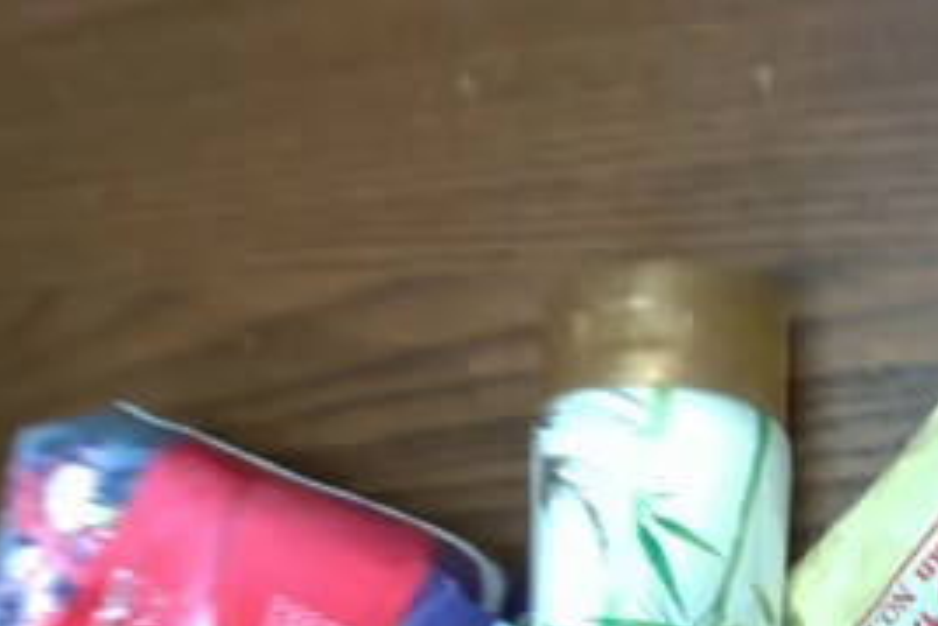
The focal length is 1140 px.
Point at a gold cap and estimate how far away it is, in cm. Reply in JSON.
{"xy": [659, 323], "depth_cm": 20.3}
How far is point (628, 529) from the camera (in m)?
0.190
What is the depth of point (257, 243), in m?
0.313
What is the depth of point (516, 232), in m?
0.274
